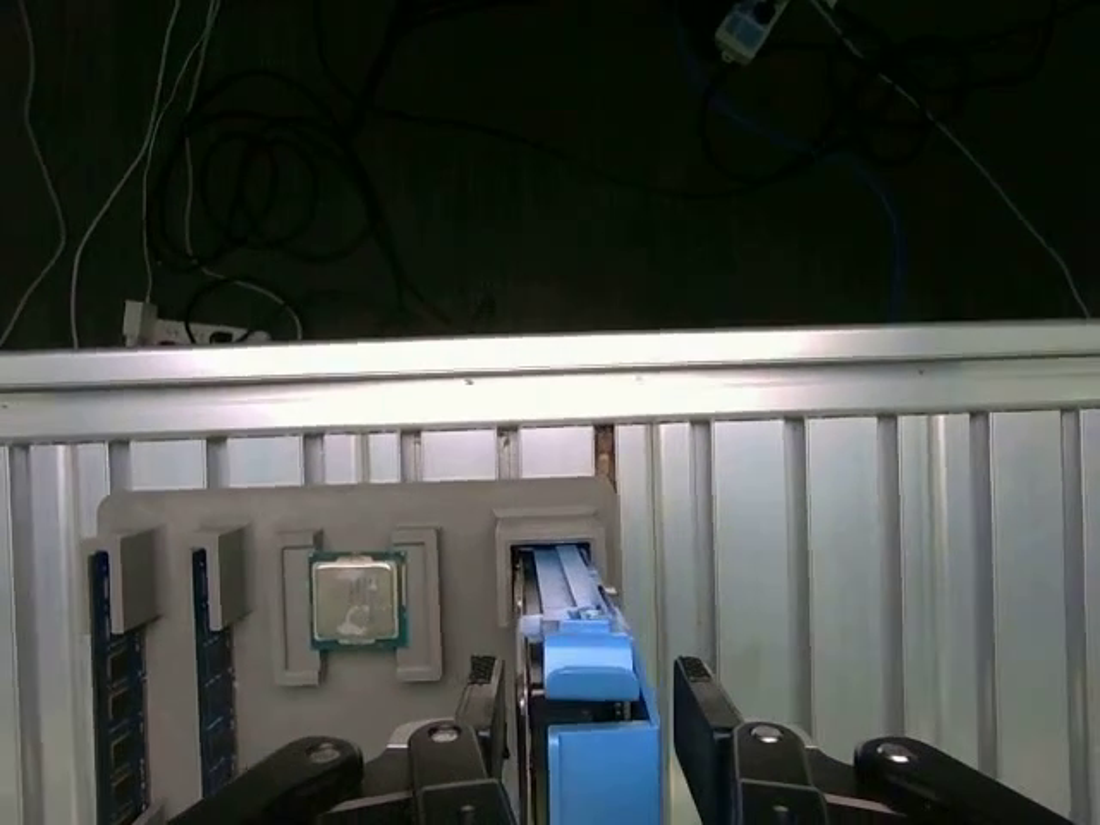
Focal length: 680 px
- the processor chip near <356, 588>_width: 3.4 cm
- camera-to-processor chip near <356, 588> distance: 25.7 cm
